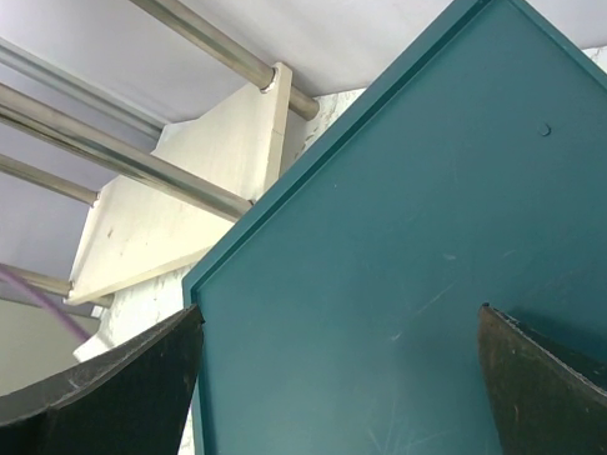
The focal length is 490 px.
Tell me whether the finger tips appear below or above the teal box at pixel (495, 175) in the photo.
Below

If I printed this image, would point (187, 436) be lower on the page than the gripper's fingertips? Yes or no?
Yes

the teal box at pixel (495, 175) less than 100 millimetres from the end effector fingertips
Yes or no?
Yes

